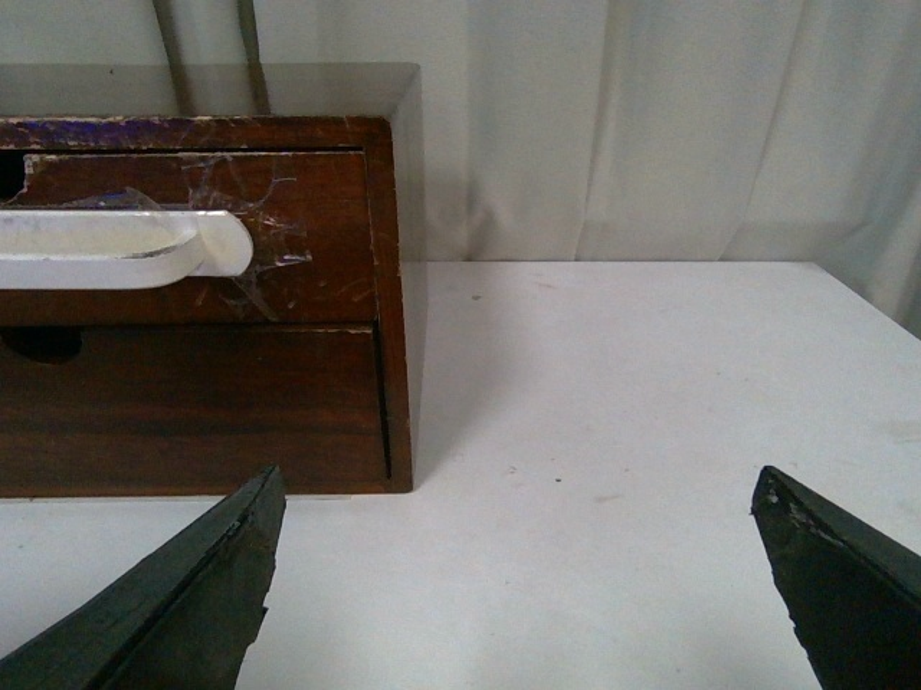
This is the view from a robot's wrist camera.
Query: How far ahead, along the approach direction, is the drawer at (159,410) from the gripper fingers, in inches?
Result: 6.7
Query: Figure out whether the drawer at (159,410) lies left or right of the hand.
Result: left
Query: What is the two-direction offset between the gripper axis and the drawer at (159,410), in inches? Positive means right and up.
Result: [-6.6, -4.3]
